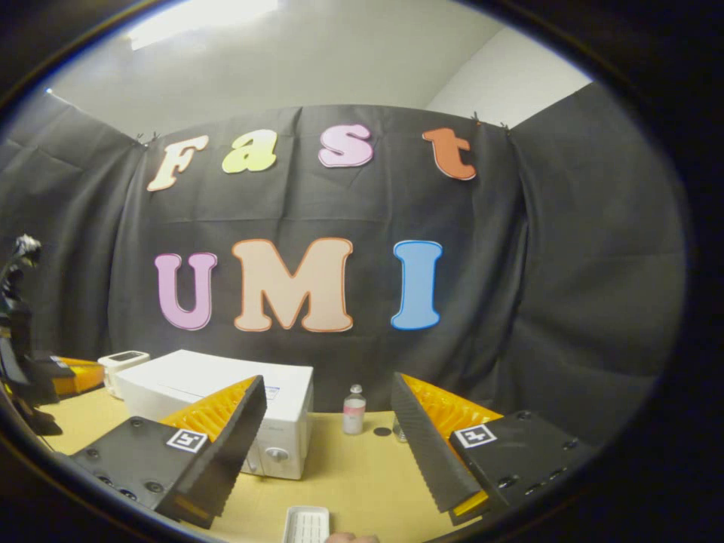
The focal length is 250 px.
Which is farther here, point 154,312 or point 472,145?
point 472,145

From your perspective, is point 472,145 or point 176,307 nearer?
point 176,307

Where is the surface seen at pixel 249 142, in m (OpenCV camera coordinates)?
(-0.422, -0.587, 0.755)

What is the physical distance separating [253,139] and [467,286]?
1003mm

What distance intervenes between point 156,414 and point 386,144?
1137mm

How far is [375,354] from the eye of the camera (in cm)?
71.9

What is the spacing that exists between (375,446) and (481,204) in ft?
3.103

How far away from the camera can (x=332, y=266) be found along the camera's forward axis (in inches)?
28.47

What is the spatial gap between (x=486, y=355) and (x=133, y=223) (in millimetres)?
1548

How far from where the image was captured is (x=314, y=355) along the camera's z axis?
69.5 centimetres

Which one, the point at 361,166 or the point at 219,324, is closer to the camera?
the point at 219,324

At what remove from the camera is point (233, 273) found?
2.282ft

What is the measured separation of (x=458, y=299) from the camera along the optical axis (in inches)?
29.91

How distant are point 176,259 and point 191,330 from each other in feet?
0.968

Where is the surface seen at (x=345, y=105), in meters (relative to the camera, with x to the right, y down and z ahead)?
(-0.035, -0.802, 0.807)

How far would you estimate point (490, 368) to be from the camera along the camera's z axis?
0.781m

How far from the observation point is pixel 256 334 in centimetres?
68.1

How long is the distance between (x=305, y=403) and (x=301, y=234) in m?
0.545

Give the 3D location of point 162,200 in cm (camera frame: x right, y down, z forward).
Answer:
(-78.6, -34.1, 68.9)

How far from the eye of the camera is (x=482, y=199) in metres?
0.775

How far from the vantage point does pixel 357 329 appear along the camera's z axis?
2.351ft
